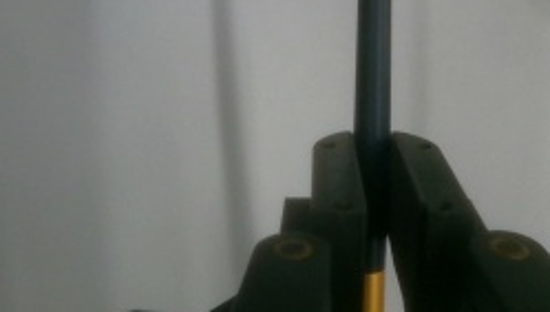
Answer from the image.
Give me the range from the camera to the spot at (115,129). Use cm. -> 16.6 centimetres.
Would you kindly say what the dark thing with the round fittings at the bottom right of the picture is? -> It is part of one of the gripper's jaws.
How far is the spot at (403,65) from me, looking through this camera (cm)? -> 18.0 centimetres.
For this photo, is the spot at (520,102) or the spot at (434,160) closer to the camera? -> The spot at (434,160).
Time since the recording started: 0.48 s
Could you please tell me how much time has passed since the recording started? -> 0.48 s
From this vantage point, how far off is the thin brush located at (372,16) (cm)? -> 9.1 centimetres.
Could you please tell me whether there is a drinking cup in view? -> No, there is no drinking cup in view.
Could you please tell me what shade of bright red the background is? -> The background is actually a pale greyish white, not bright red.
